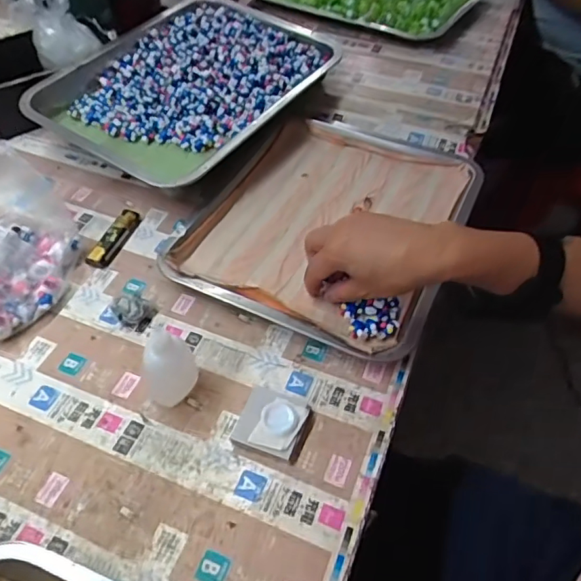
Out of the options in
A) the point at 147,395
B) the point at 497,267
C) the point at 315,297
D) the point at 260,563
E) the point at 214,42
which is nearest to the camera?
the point at 260,563

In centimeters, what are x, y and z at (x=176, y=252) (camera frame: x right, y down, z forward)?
(-11.3, -3.8, 51.9)

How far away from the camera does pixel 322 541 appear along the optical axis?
1.189 ft

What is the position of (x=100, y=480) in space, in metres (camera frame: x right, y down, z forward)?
(-0.142, 0.142, 0.391)

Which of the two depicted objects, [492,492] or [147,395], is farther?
[492,492]

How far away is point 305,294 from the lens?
0.501 metres

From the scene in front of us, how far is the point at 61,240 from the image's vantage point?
1.706ft

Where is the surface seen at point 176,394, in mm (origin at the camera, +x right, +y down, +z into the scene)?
(-95, 87, 436)

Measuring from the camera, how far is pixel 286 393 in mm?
437

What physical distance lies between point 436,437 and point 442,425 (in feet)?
0.092

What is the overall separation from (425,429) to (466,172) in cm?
69.4

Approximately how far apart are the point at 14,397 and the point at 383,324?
1.048ft

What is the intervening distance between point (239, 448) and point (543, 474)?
2.949 feet

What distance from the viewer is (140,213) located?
22.55 inches

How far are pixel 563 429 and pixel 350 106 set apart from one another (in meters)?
0.820

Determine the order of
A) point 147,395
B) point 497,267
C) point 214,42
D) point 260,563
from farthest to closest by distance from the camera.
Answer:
point 214,42 > point 147,395 > point 497,267 > point 260,563

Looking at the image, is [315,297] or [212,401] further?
[315,297]

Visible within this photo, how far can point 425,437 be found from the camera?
1114 mm

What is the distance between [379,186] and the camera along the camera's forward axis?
592 millimetres

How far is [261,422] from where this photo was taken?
408mm

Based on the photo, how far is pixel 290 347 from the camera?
18.46 inches

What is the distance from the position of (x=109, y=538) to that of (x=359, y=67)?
0.613 meters

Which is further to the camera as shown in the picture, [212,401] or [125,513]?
[212,401]
